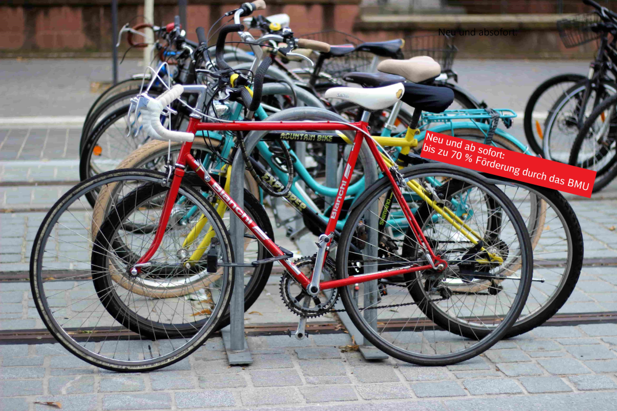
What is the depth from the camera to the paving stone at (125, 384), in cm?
645.3
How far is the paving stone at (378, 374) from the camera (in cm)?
677.0
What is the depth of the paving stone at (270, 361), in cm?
701.2
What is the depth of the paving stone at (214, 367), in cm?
683.6
